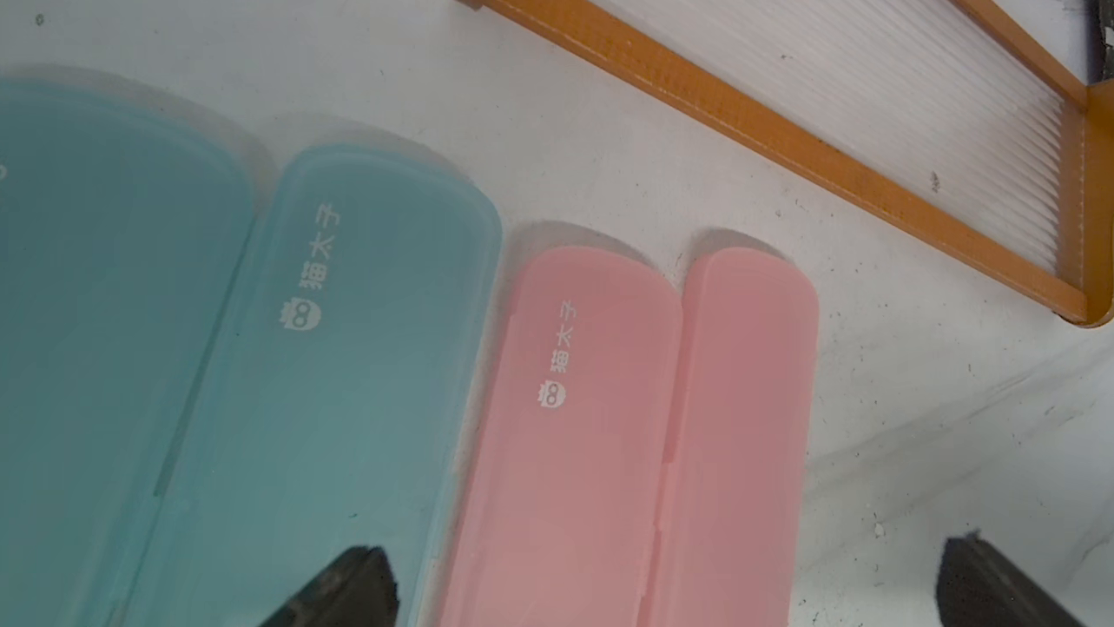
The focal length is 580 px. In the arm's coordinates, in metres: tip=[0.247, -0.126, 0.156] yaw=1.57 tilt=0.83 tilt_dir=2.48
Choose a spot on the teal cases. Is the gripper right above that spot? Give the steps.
Teal cases: pixel (147, 388)
Spot straight below the gripper: (439, 446)
Error right in the picture: about -0.078 m
Error up in the picture: about 0.022 m
Picture right, in the arm's axes = (cos(yaw), sin(yaw)) = (cos(1.57), sin(1.57)) = (0.001, 1.000)
Picture up, in the arm's axes = (-sin(yaw), cos(yaw)) = (-1.000, 0.001)
Move = error right * picture right + error up * picture up = -0.078 * (0.001, 1.000) + 0.022 * (-1.000, 0.001) = (-0.022, -0.078) m
New position = tip + move = (0.247, -0.126) + (-0.022, -0.078) = (0.225, -0.204) m
Length of the move = sqrt((-0.022)^2 + (-0.078)^2) = 0.081 m
Lined up (within 0.02 m)? 0.081 >= 0.02, so no
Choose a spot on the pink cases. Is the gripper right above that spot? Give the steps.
Pink cases: pixel (600, 432)
Spot straight below the gripper: (439, 446)
Error right in the picture: about 0.062 m
Error up in the picture: about -0.001 m
Picture right, in the arm's axes = (cos(yaw), sin(yaw)) = (cos(1.57), sin(1.57)) = (0.001, 1.000)
Picture up, in the arm's axes = (-sin(yaw), cos(yaw)) = (-1.000, 0.001)
Move = error right * picture right + error up * picture up = 0.062 * (0.001, 1.000) + (-0.001) * (-1.000, 0.001) = (0.001, 0.062) m
New position = tip + move = (0.247, -0.126) + (0.001, 0.062) = (0.248, -0.064) m
Length of the move = sqrt(0.001^2 + 0.062^2) = 0.062 m
Lined up (within 0.02 m)? 0.062 >= 0.02, so no
